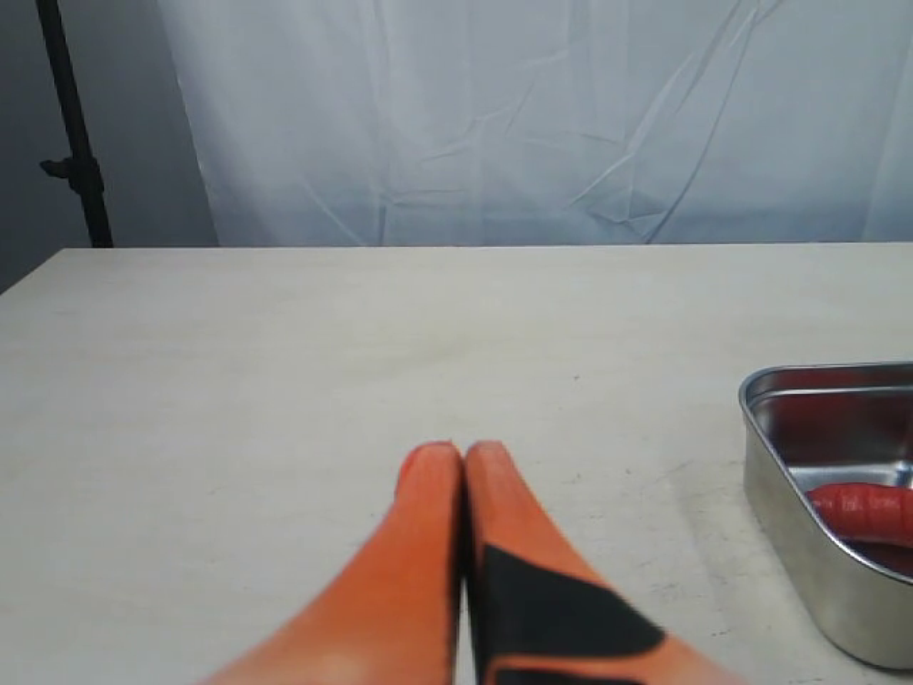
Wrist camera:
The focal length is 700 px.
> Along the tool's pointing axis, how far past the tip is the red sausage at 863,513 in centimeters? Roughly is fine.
19 centimeters.
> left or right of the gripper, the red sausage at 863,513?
Right.
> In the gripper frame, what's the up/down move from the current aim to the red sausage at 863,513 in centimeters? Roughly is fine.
Down 14 centimeters.
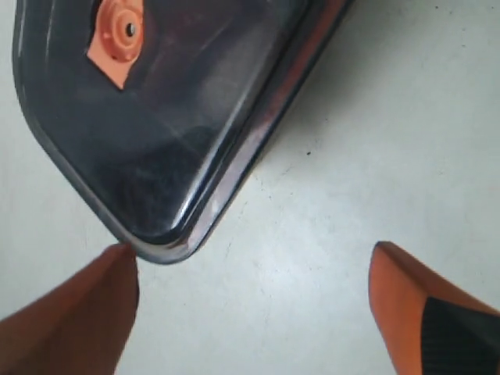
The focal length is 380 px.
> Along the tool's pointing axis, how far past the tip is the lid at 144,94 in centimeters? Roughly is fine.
6 centimeters.
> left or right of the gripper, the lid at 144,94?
Left.
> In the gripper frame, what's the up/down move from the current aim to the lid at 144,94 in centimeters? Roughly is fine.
Up 5 centimeters.
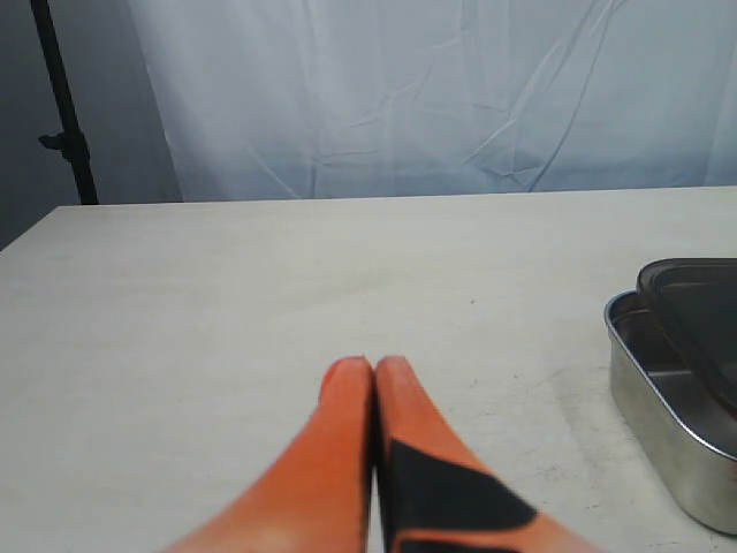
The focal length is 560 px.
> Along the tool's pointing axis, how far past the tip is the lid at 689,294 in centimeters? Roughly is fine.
24 centimeters.
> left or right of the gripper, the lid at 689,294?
Right.
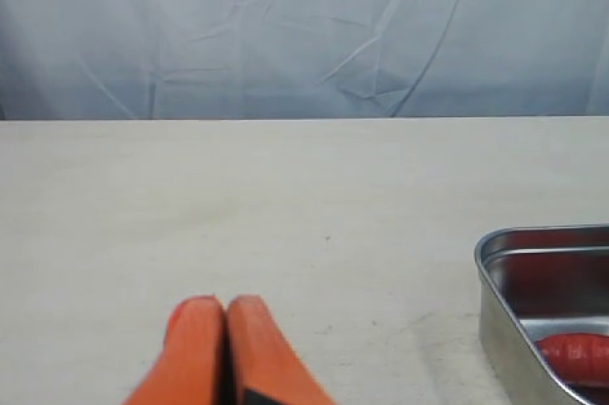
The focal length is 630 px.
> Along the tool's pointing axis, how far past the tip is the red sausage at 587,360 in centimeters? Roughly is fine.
19 centimeters.
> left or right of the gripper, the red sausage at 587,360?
Right.
